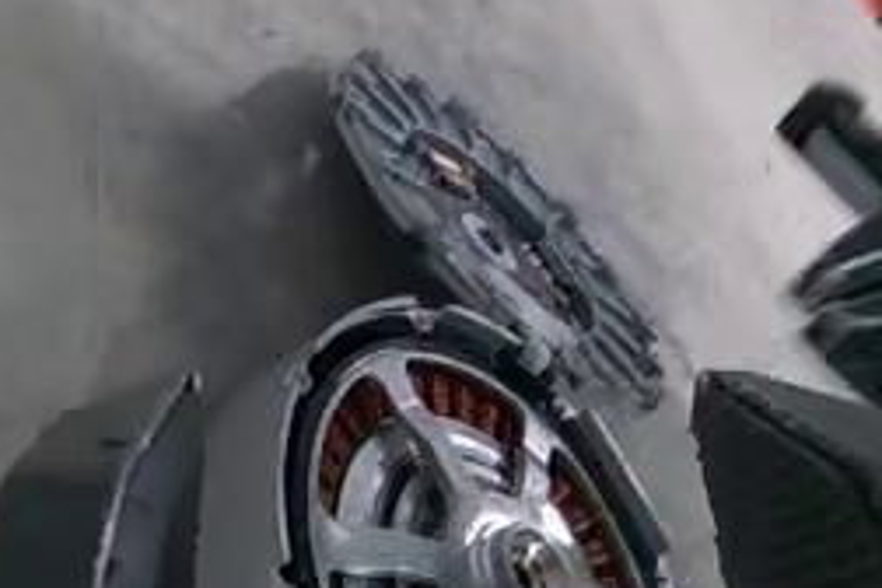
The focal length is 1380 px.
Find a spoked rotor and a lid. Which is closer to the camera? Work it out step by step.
Spoked rotor: pixel (488, 586), depth ≈ 17.4 cm
Lid: pixel (495, 225), depth ≈ 24.8 cm
Depths: 17.4 < 24.8
Closer to the camera: spoked rotor
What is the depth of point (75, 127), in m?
0.204
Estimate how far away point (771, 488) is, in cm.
9.2
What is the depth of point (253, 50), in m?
0.247
